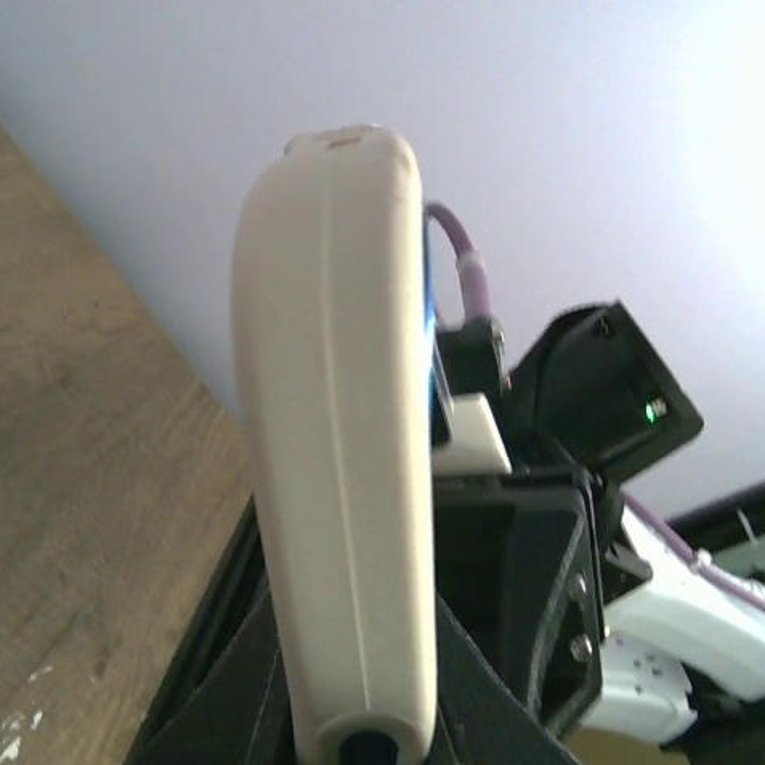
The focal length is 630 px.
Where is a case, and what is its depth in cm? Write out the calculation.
Pixel: (339, 429)
Endpoints: (251, 454), (430, 442)
Size in the image = sqrt((430 - 251)**2 + (454 - 442)**2) = 179 px
Physical size ~ 1.5 cm
Distance from the camera = focal length * physical size / size in the image = 630 * 1.5 / 179 = 5.3 cm
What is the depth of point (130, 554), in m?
0.454
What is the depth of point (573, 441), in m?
0.262
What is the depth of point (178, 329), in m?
0.690
